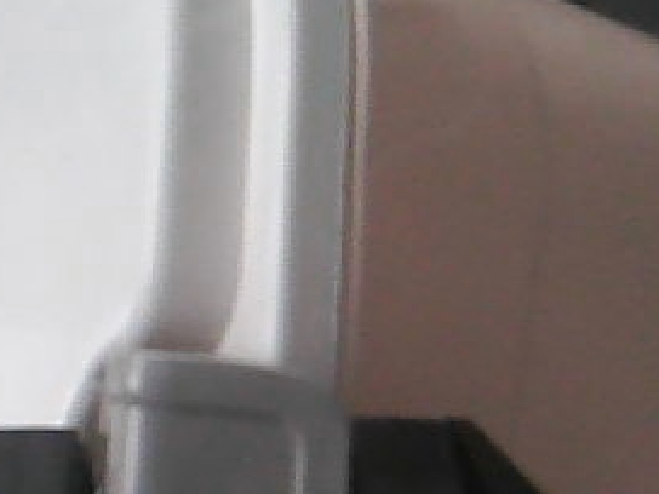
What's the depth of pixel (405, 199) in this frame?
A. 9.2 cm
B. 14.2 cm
B
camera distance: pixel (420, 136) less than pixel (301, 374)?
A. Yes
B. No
B
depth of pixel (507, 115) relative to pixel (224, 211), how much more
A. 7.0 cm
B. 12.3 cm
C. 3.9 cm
C
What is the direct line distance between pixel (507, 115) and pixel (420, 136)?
1.6 cm
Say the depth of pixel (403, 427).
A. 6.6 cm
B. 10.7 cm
B
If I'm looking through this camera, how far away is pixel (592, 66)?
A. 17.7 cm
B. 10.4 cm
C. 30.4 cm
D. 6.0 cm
A
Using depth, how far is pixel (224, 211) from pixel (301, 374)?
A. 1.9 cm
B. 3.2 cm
A
